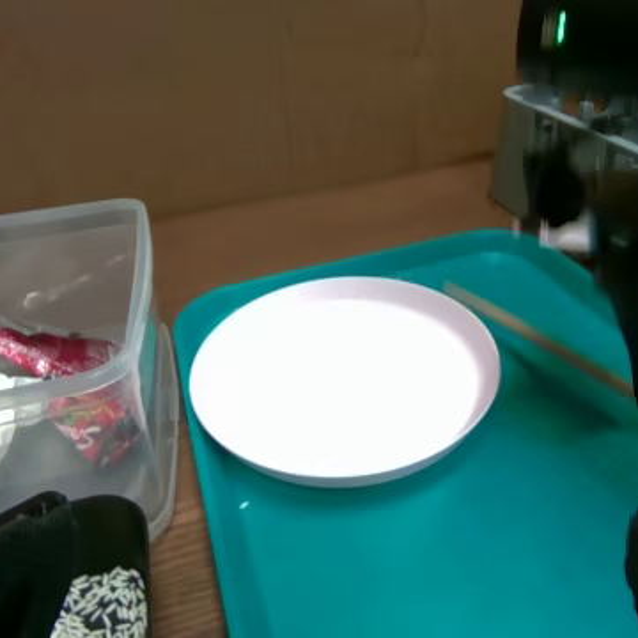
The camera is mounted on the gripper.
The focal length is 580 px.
The separation between the fingertips and the plate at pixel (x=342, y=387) measures 10 in.
